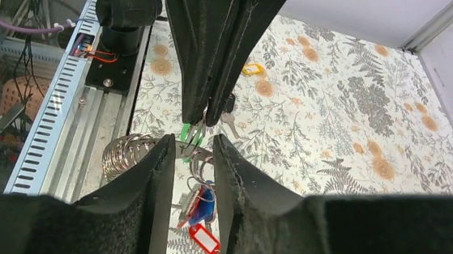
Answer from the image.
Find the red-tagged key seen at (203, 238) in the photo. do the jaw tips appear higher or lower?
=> In the photo, the jaw tips appear higher than the red-tagged key seen at (203, 238).
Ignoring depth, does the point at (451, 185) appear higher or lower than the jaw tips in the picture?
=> The point at (451, 185) is lower in the picture.
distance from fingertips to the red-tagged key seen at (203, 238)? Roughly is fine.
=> Measured at the fingertips, my distance to the red-tagged key seen at (203, 238) is 0.32 m.
